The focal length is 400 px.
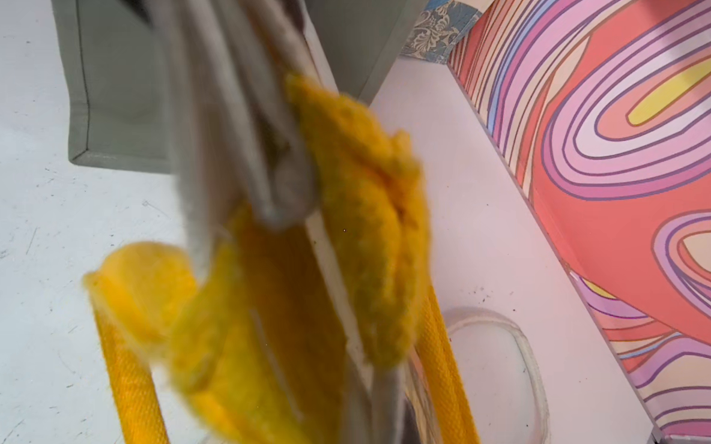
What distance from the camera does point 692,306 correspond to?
54.9 cm

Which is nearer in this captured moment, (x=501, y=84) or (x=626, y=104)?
(x=626, y=104)

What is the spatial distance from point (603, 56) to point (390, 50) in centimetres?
38.5

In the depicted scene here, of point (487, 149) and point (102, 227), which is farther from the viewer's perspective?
point (487, 149)

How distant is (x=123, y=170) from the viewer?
15.37 inches

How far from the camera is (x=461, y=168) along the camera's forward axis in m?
0.606

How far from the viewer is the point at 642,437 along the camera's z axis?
60.2 cm

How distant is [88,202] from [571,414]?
0.619m

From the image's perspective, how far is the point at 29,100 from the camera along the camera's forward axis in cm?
37.1

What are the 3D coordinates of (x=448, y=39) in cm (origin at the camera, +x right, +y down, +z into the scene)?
(14.7, -26.8, 60.8)

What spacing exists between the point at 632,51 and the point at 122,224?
2.058 feet

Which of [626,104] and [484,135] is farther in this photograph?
[484,135]

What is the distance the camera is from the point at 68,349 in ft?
1.089

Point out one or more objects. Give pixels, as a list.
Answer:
- yellow handle (261,333)

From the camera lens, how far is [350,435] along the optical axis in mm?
78

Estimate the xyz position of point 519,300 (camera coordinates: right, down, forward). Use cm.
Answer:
(23.8, 10.4, 57.4)

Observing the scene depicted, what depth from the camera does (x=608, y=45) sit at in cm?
51.8

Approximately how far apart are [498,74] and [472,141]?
0.393 feet
